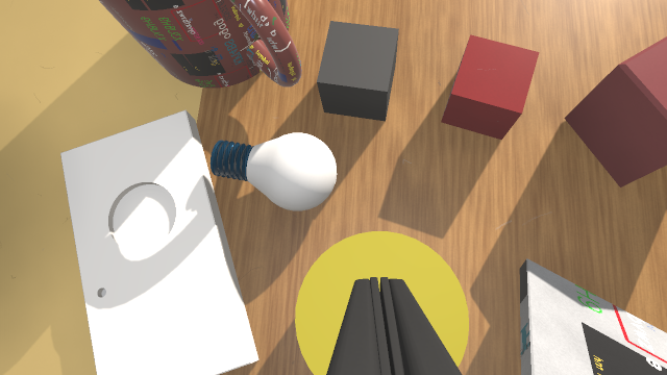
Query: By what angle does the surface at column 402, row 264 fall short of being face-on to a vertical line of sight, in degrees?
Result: 0°
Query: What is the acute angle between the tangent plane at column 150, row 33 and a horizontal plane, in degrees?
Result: 89°
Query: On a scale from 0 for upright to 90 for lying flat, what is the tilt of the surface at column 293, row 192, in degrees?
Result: 43°
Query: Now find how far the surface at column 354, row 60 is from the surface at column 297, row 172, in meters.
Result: 0.056 metres
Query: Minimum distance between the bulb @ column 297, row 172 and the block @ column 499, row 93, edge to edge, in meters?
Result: 0.055 metres
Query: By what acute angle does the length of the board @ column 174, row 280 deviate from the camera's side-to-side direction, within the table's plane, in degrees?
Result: 71°
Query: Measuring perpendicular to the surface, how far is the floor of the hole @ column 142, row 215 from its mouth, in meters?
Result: 0.004 metres
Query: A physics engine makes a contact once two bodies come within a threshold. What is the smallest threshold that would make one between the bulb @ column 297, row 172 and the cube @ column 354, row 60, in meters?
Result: 0.020 metres
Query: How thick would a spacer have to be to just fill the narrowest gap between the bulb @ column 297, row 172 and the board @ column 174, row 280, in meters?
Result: 0.007 metres
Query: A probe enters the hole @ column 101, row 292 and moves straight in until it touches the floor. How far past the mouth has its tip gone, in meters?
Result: 0.003 metres
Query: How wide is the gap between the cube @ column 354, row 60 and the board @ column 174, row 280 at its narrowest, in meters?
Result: 0.063 metres
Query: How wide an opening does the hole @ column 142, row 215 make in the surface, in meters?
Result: 0.032 metres
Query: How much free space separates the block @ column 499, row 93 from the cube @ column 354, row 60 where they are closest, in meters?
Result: 0.026 metres
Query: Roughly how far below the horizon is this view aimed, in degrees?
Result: 74°
